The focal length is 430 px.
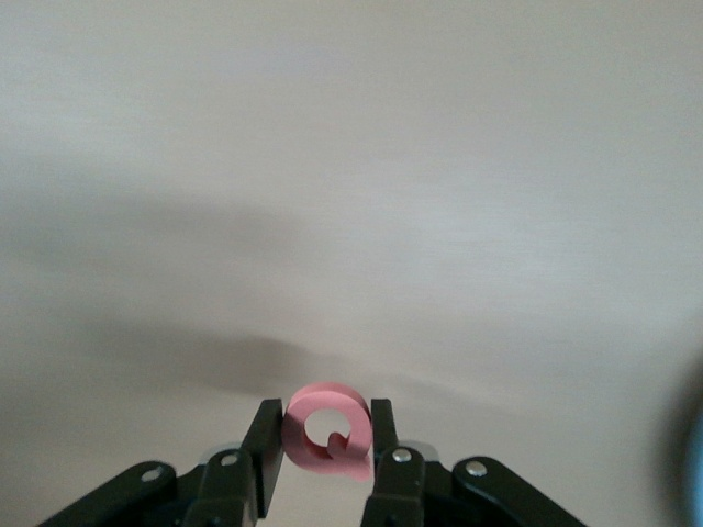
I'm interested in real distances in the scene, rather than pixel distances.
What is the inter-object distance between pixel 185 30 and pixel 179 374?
16.9 centimetres

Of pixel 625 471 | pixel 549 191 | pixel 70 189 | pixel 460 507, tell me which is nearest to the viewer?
pixel 460 507

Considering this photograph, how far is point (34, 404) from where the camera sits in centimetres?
20.7

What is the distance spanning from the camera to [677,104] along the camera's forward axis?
0.235 metres

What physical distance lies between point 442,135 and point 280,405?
0.154 meters

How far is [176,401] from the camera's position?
21.6 cm

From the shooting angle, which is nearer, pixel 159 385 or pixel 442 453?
pixel 159 385

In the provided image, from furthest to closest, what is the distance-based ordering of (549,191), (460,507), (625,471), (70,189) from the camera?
(625,471) → (549,191) → (70,189) → (460,507)

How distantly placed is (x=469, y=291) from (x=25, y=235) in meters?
0.223

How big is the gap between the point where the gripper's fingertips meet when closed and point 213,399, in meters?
0.083

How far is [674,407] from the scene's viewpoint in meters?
0.252

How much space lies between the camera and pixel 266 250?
215mm

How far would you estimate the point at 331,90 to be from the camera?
0.697 ft

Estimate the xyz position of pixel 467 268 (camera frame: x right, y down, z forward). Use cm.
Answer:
(6.1, 0.2, 22.9)

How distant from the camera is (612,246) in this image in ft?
0.781

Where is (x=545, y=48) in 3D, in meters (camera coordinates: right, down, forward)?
(0.102, -0.115, 0.224)

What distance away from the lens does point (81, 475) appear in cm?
21.3

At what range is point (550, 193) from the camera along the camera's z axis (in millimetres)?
231

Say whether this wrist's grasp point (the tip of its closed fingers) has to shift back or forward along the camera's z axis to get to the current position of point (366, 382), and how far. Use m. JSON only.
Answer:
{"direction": "forward", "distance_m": 0.064}

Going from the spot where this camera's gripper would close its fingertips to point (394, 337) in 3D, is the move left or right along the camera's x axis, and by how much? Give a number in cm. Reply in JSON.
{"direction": "right", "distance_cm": 3.3}

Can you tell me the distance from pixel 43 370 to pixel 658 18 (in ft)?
1.213

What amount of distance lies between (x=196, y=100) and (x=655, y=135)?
0.247 meters

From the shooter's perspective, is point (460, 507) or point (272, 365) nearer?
point (460, 507)

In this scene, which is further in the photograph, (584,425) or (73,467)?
(584,425)

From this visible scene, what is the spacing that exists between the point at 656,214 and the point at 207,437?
276 millimetres

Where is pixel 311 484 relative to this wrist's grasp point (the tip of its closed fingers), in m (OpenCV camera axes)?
(-0.012, 0.059, 0.065)

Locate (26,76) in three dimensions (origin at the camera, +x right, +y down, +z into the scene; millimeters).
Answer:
(-151, -88, 195)
